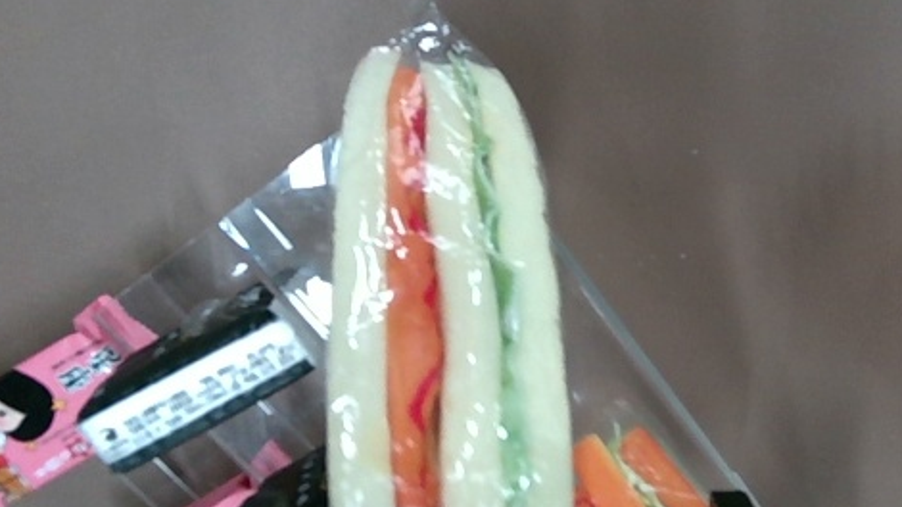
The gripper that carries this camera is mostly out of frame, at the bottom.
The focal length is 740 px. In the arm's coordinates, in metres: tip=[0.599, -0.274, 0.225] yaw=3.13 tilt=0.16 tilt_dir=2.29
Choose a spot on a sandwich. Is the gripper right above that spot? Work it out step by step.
Sandwich: pixel (444, 383)
Going straight down, the gripper lands at: (505, 500)
Gap right in the picture ≈ -0.011 m
Gap up in the picture ≈ 0.024 m
Picture right, in the arm's axes = (cos(yaw), sin(yaw)) = (cos(3.13), sin(3.13)) = (-1.000, 0.012)
Picture up, in the arm's axes = (-sin(yaw), cos(yaw)) = (-0.012, -1.000)
Move = gap right × picture right + gap up × picture up = -0.011 × (-1.000, 0.012) + 0.024 × (-0.012, -1.000) = (0.011, -0.024) m
Goal = tip + move = (0.599, -0.274) + (0.011, -0.024) = (0.610, -0.298) m
Length of the move = √(0.011² + (-0.024)²) = 0.026 m
Lined up (within 0.02 m)? 0.026 ≥ 0.02, so no
